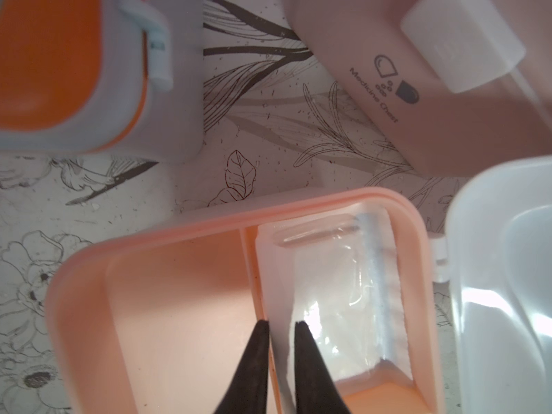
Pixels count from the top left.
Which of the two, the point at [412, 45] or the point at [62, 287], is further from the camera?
the point at [412, 45]
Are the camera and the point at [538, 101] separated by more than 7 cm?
yes
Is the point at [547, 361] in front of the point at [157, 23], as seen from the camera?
no
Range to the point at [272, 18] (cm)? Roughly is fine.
about 21 cm
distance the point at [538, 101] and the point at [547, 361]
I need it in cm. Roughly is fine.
about 12 cm
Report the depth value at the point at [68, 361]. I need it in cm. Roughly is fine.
about 10 cm
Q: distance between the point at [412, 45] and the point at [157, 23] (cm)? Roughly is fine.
about 13 cm
